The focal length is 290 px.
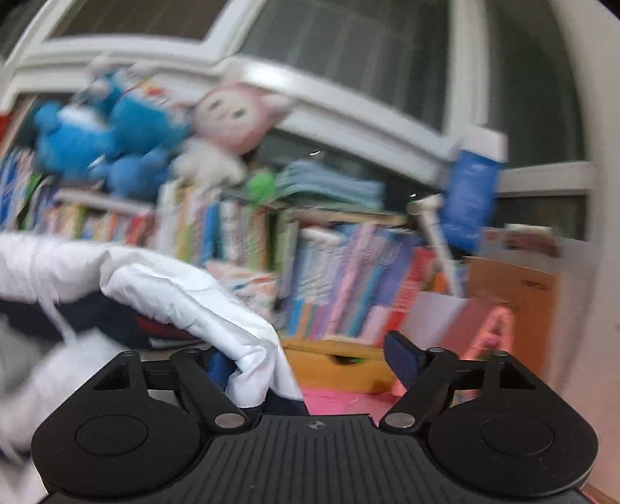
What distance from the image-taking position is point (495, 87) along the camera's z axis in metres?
0.650

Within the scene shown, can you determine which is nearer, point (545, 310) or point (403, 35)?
point (545, 310)

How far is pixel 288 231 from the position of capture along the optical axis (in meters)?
0.475

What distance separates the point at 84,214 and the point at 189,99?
1.046ft

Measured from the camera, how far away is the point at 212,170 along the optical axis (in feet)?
1.549

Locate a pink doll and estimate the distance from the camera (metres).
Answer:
(232,116), 0.460 metres

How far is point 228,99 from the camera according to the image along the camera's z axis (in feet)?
1.474

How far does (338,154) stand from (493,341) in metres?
0.497

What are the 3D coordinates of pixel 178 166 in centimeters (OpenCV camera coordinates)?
(-23.6, -17.3, 43.5)

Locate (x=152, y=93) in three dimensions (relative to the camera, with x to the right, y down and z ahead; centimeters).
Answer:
(-27.5, -29.1, 36.3)

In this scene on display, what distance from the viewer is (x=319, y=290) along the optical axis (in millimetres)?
472

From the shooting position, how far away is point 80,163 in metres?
0.345

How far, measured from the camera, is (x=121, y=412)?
0.164 feet

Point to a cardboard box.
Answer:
(515, 306)

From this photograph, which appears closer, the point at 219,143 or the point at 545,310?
the point at 545,310

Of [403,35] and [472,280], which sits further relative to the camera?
[403,35]

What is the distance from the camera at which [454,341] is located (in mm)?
376

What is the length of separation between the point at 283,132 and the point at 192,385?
607 millimetres

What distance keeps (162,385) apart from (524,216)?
2.284 ft
